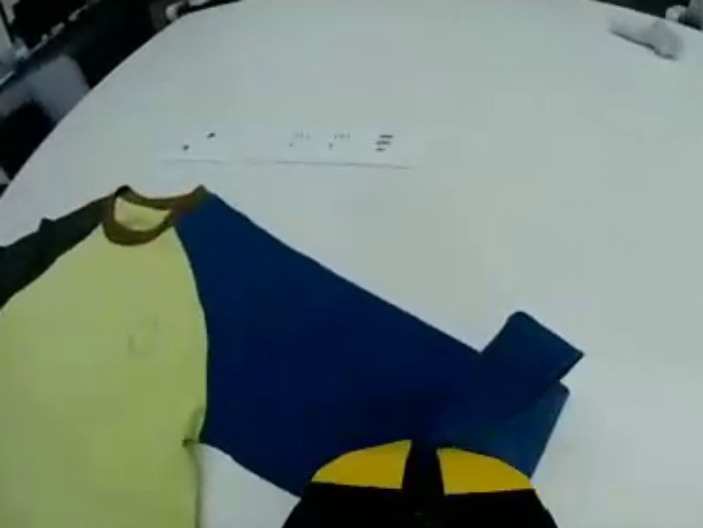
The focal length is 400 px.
From the camera's point of view, which is nearer: point column 399, row 47 or point column 213, row 419? Point column 213, row 419, I think.
Camera-to-point column 373, row 232 range? Give it in centimeters. No need to be exact. Close to 29 cm.
Is point column 687, row 55 less than 20 cm from the camera? no
Which one's nearer, point column 91, row 149 or point column 369, row 269? The nearer one is point column 369, row 269.
Estimate how far point column 256, row 333 lies from point column 687, row 55 in the physical scene. Give it in centimeters. No need to be exact. About 76 cm apart.
How far is point column 256, row 333 from where the picture was taken? Give it in centimeters. No need to be exact. The camera is 26 cm from point column 256, row 333.
